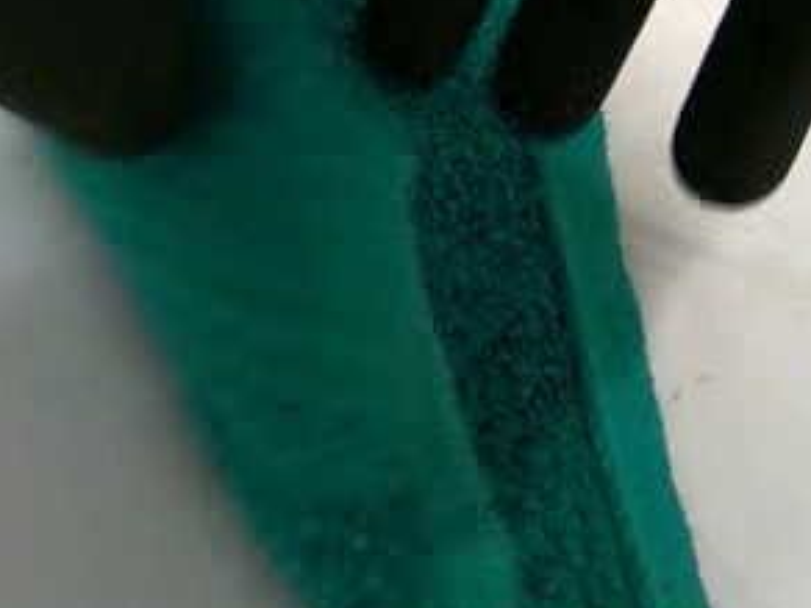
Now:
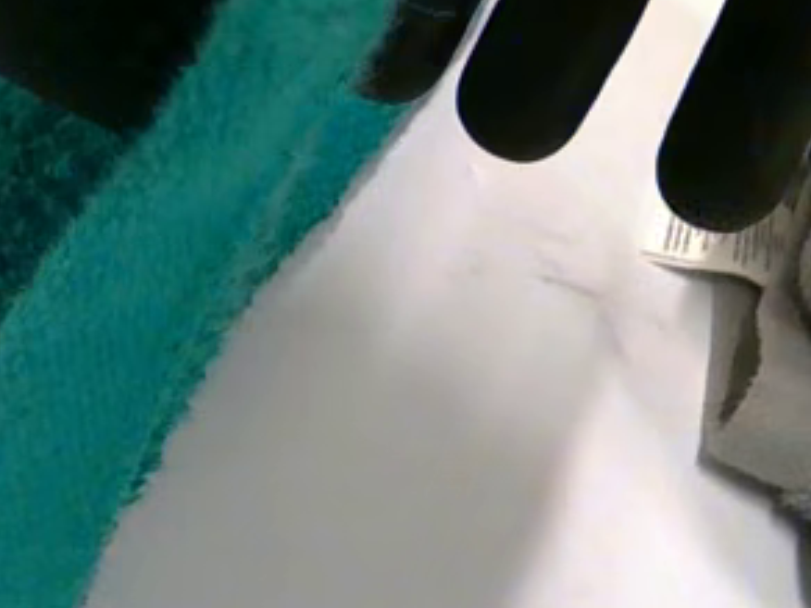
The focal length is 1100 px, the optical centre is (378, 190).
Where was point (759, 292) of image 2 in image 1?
out of view
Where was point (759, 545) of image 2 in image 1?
out of view
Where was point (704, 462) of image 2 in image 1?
out of view
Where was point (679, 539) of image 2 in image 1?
out of view
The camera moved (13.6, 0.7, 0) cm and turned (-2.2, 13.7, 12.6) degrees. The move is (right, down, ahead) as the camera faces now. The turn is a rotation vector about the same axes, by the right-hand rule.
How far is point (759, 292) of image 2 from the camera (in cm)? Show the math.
Same point in image 1: out of view, so can't triangulate
Depth by eye ~ 28.7 cm
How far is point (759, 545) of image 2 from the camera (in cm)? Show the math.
Same point in image 1: out of view, so can't triangulate
Depth by eye ~ 23.0 cm
